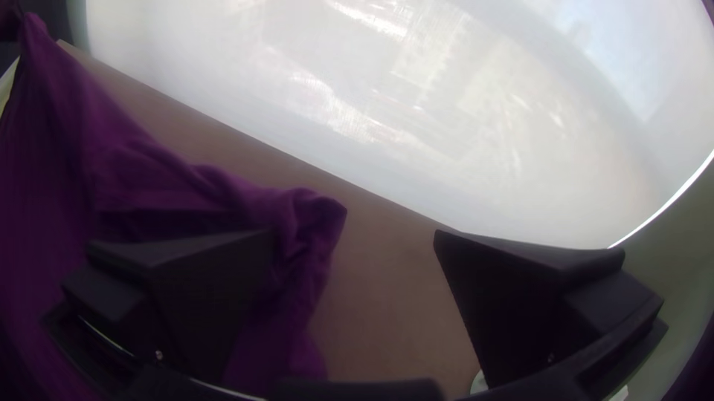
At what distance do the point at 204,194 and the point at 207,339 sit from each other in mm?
107

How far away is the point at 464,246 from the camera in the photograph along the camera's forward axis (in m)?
0.081

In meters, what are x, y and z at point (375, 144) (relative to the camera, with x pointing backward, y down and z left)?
(-0.482, -0.049, -0.034)

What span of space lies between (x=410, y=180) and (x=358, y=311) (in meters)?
0.381

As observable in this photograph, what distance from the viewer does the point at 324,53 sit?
1.262 ft

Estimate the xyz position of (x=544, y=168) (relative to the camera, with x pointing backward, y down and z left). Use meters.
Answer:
(-0.366, -0.003, -0.330)

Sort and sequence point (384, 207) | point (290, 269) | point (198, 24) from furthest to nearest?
point (198, 24) → point (384, 207) → point (290, 269)

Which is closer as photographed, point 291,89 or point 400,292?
point 400,292

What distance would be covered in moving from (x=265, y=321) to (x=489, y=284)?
128 mm

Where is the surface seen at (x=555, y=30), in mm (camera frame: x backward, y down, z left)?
(-222, -186, -260)

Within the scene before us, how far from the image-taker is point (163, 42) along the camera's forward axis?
0.453m

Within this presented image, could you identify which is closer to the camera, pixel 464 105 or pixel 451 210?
pixel 464 105

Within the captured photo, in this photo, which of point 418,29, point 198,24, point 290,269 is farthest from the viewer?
point 198,24

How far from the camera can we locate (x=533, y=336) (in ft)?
0.138

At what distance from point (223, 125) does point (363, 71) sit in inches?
9.82

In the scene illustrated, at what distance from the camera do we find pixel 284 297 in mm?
132

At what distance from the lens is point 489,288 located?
6.4 cm

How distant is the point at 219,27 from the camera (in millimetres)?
396

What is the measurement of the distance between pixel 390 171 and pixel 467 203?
17.6 cm

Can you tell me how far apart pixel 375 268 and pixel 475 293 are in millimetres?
110

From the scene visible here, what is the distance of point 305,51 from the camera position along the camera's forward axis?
1.288 ft

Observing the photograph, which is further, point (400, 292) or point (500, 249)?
point (400, 292)

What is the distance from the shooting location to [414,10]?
293mm
